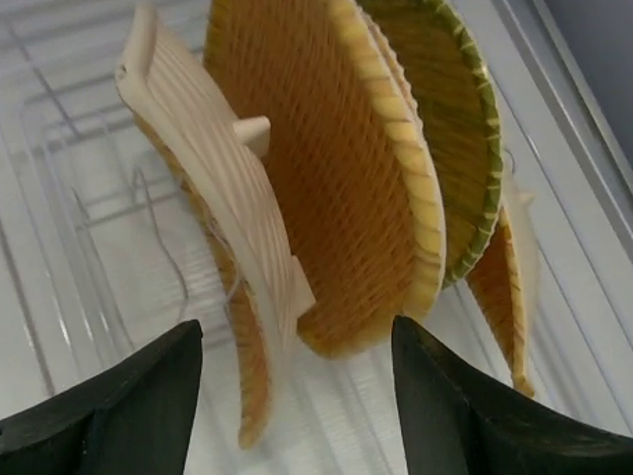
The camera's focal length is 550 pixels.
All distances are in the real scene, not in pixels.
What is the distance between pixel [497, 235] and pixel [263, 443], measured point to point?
Approximately 0.199 metres.
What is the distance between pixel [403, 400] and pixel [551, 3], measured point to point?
Approximately 0.480 metres.
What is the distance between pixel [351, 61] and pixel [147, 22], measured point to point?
Approximately 0.073 metres.
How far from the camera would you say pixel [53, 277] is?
Approximately 0.367 metres.
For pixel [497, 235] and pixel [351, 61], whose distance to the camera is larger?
Pixel [497, 235].
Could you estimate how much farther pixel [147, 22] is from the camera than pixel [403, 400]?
Approximately 0.064 metres.
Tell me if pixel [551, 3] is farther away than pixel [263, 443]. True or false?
True.
